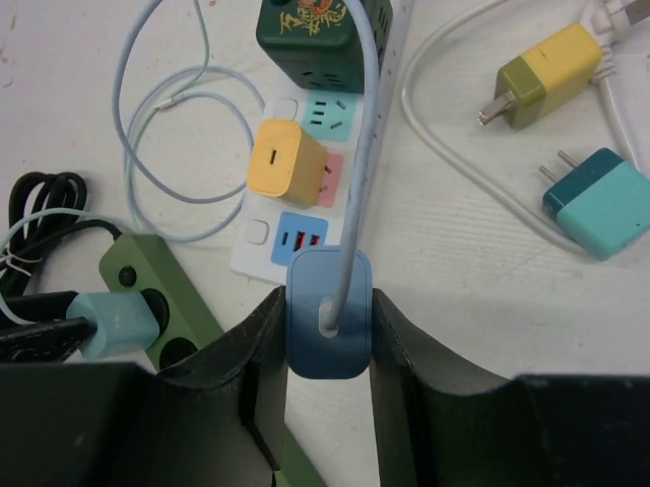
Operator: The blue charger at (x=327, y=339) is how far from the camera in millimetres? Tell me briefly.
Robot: Its depth is about 125 mm.
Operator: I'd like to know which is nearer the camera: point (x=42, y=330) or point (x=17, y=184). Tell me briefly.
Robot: point (x=42, y=330)
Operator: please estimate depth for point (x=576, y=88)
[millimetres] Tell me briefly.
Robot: The depth is 218 mm.
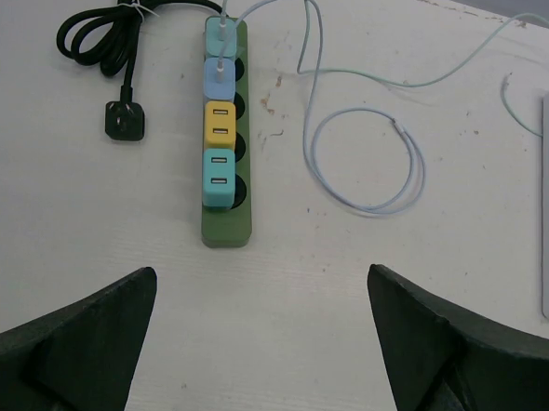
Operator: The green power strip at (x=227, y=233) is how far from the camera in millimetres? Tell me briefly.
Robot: Its depth is about 326 mm.
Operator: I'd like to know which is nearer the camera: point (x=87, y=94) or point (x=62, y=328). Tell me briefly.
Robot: point (x=62, y=328)
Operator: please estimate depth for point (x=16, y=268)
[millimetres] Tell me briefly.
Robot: The depth is 310 mm.
